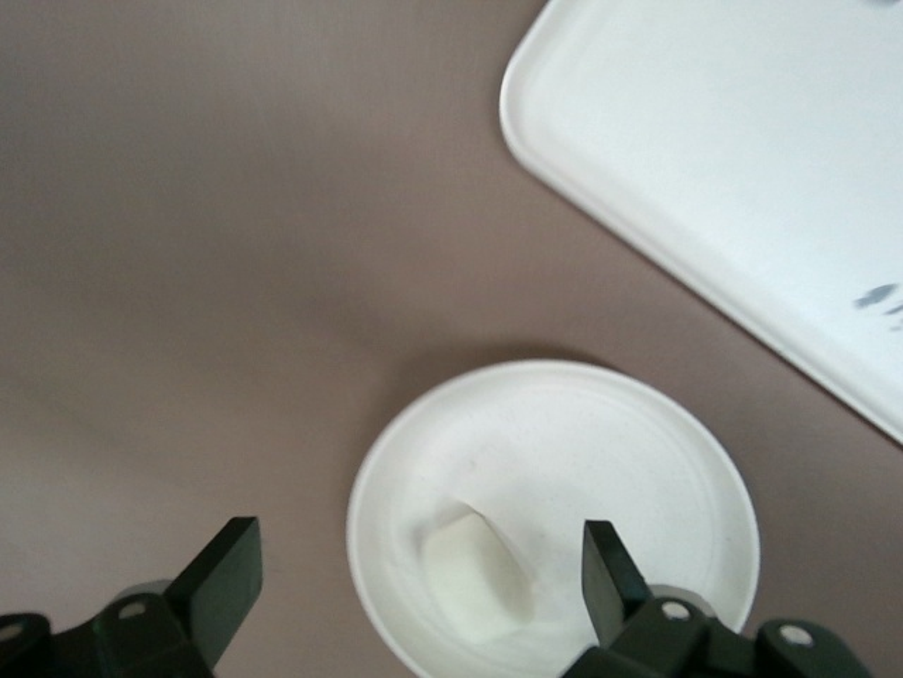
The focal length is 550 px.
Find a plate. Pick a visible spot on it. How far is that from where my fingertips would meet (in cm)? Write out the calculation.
Where the fingertips would meet: at (421, 552), depth ~ 16.4 cm
Plate: at (543, 445), depth ~ 27.3 cm
Forward = object depth - fingertip depth = 27.3 - 16.4 = 10.9 cm
Right of the fingertips ~ 5.4 cm
Down from the fingertips ~ -1.2 cm
Straight-line distance = sqrt(forward**2 + right**2 + down**2) = sqrt(10.9**2 + 5.4**2 + (-1.2)**2) = 12.2 cm
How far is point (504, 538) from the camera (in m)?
0.288
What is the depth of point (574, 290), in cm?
25.9
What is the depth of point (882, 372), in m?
0.246
